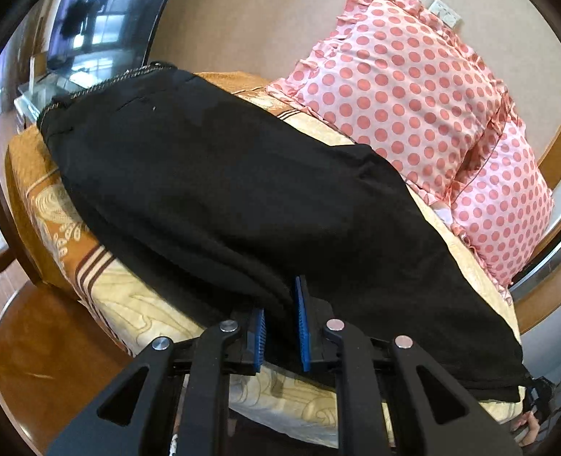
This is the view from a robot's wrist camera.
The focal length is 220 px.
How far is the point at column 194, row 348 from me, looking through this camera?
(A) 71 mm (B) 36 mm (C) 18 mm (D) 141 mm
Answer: A
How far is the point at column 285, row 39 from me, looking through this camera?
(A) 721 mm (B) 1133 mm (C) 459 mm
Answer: C
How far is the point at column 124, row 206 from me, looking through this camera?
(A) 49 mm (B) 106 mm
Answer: B
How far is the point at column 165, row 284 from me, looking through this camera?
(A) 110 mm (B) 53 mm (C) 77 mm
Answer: A
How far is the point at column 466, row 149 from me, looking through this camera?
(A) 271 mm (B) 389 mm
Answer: B
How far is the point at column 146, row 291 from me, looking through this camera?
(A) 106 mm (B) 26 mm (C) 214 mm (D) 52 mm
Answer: A
